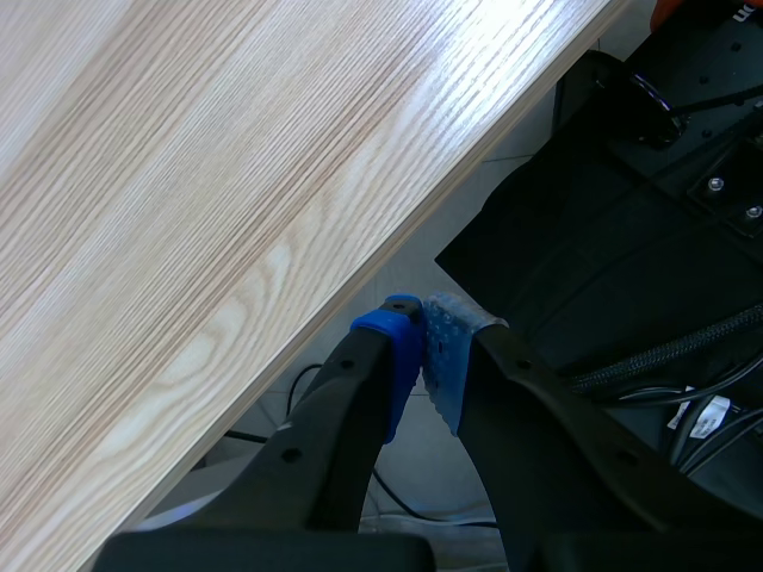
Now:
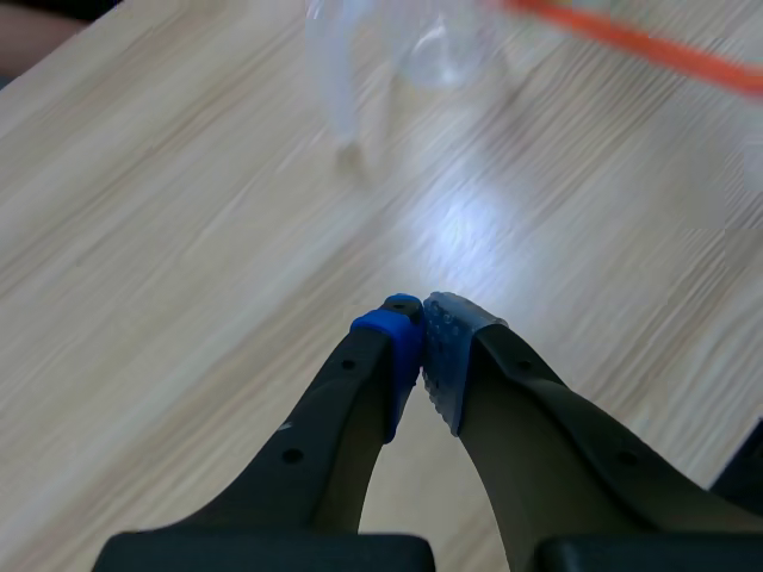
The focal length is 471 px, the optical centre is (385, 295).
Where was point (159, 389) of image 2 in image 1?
[41, 99]
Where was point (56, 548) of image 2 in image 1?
out of view
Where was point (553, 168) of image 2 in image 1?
out of view
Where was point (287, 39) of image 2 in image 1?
out of view
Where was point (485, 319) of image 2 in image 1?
on the gripper
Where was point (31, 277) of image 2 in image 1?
out of view
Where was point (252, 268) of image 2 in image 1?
out of view
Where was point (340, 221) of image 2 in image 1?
out of view
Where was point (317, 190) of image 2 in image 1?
out of view
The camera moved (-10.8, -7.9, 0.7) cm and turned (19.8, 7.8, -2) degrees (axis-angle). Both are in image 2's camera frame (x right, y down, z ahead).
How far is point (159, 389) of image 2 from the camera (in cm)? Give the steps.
In image 1: (41, 99)
Lens distortion: small
With the camera's turn undone = (41, 99) rotated by (-19.8, -7.8, 2) degrees = (-27, 248)
Shift in x = -27 - 159 = -186 px
Pixels from centre = -27 - 385 = -412 px
Depth = (focal length · move right - pixels from centre · move ahead) / shift = (471 · (-10.8) - (-412) · 0.7) / (-186) = (-5086.8 - (-288.4)) / (-186) = -4798.4 / (-186) = 25.8 cm
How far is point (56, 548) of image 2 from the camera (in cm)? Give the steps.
In image 1: out of view, so can't triangulate
Depth ≈ 22.5 cm
